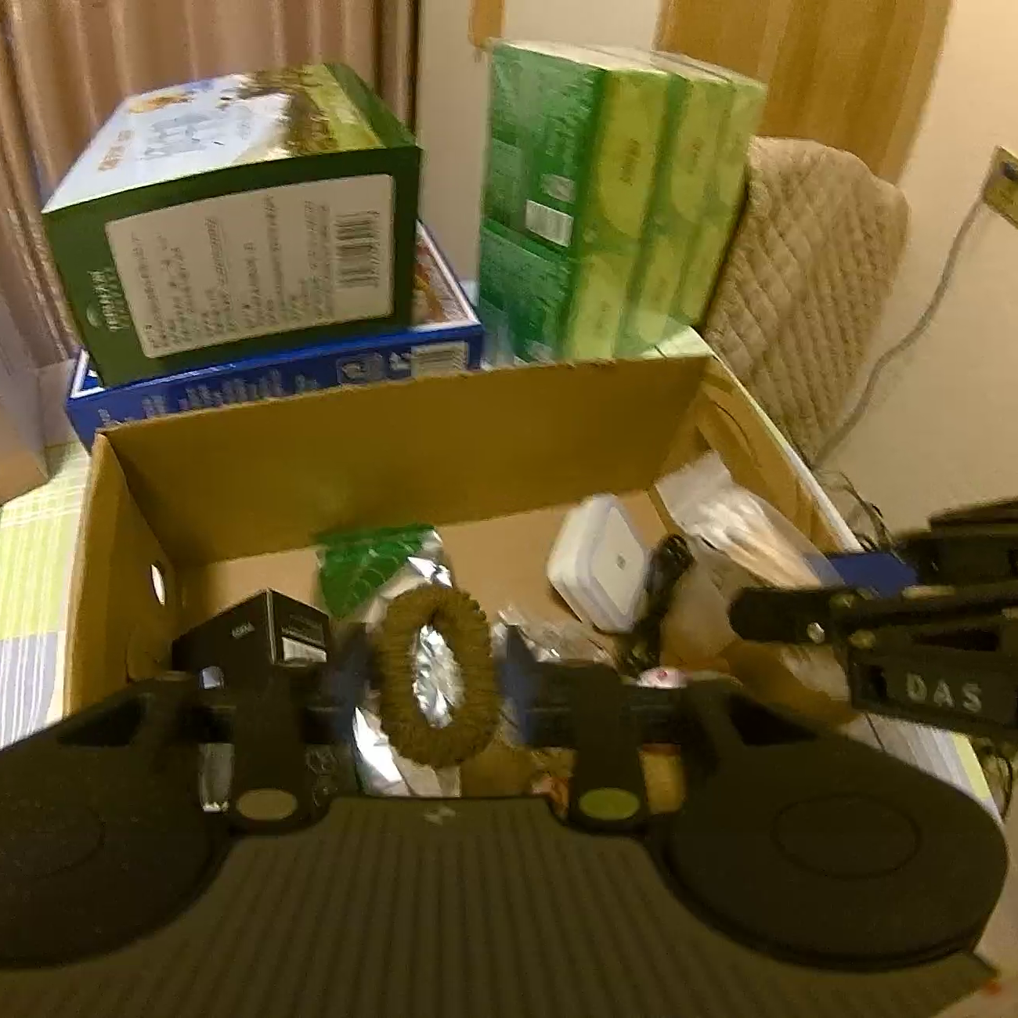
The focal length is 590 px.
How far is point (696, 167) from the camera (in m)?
0.36
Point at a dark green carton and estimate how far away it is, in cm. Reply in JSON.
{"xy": [230, 217], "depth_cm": 26.0}
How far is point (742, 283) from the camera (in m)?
0.57
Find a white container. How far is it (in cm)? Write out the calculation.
Location: (596, 567)
Edges: (588, 623), (609, 494)
Apparent size = √((609 − 588)² + (623 − 494)²) = 131 px
True size ≈ 7.4 cm
Depth = focal length × true size ÷ apparent size = 590 × 7.4 ÷ 131 = 33.3 cm
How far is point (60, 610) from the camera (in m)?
0.32
